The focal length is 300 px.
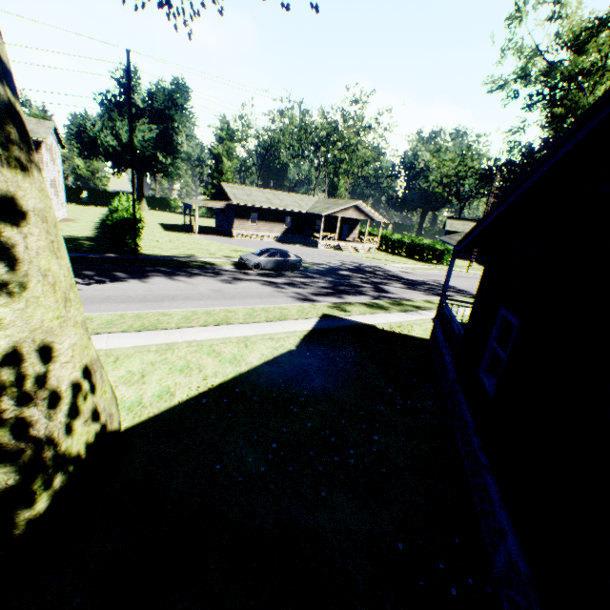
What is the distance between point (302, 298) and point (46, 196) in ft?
44.7

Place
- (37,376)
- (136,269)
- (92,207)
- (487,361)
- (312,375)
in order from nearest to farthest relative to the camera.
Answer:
(37,376) → (487,361) → (312,375) → (136,269) → (92,207)

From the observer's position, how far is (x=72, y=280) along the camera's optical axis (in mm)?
5113

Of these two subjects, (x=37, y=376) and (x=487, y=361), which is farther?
(x=487, y=361)

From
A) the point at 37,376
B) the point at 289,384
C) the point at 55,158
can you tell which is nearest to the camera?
the point at 37,376

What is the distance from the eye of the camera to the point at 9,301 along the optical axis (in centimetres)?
397

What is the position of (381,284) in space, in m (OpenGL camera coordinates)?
(6.06, 1.62, -24.09)

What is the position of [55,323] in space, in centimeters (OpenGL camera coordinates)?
(-377, -28, -462)

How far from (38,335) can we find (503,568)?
7.51m

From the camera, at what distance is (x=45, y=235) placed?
4.49m

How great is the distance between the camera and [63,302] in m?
4.79

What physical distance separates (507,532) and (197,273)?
19.5 m

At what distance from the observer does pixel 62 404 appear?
472 centimetres

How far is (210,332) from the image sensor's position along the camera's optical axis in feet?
37.8

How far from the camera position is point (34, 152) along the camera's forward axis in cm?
441

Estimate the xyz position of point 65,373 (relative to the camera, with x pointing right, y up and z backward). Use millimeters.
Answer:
(-3767, -1071, -4793)

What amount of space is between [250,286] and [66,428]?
14.3 meters

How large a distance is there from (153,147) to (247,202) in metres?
30.8

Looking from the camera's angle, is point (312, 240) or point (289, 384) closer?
point (289, 384)

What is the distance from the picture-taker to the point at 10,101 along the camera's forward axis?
3.99 m

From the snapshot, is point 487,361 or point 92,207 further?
point 92,207

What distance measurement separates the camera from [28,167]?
4211mm

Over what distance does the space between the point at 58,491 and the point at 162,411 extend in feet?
9.78
